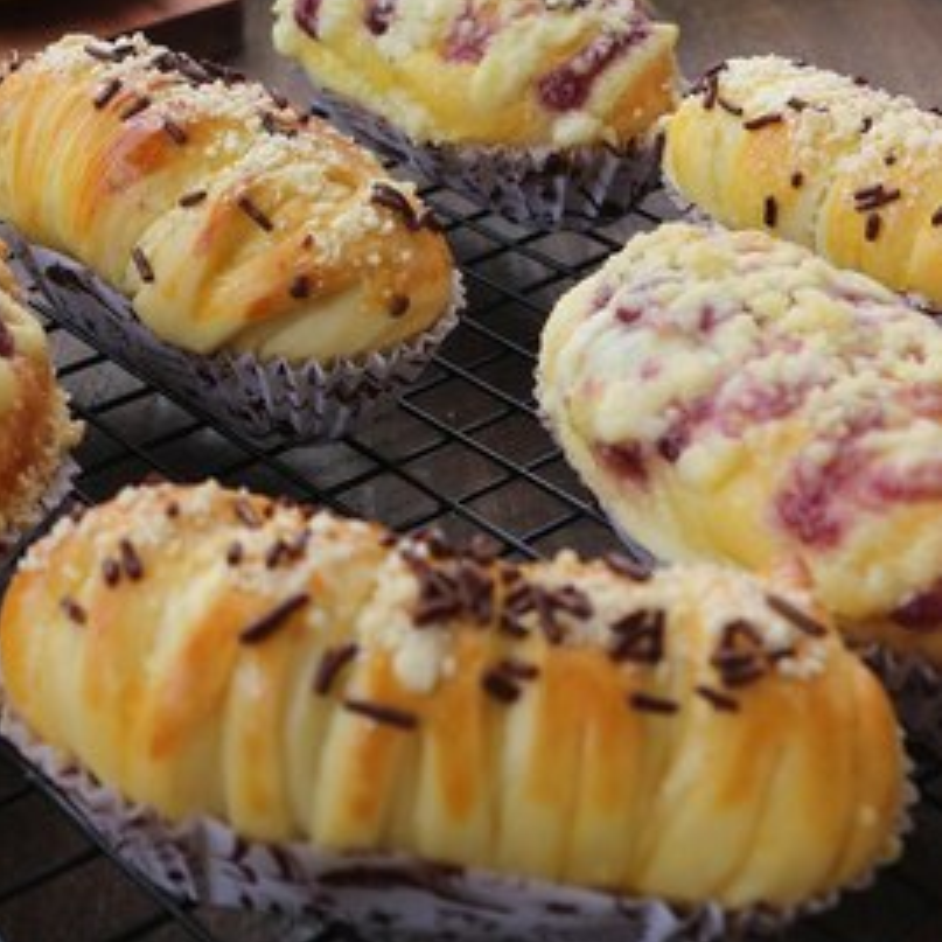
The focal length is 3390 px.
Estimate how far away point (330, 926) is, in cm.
52.4
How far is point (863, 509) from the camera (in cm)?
56.3
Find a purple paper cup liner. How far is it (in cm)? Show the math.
Location: (386, 884)
Opposite edges: (1, 730), (828, 905)
Span in the image = sqrt((828 - 1)**2 + (905 - 730)**2) = 845 px
True span ~ 13.0 cm
Distance = focal length * true span / span in the image = 3390 * 13.0 / 845 = 52.2 cm
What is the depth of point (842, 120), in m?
0.674
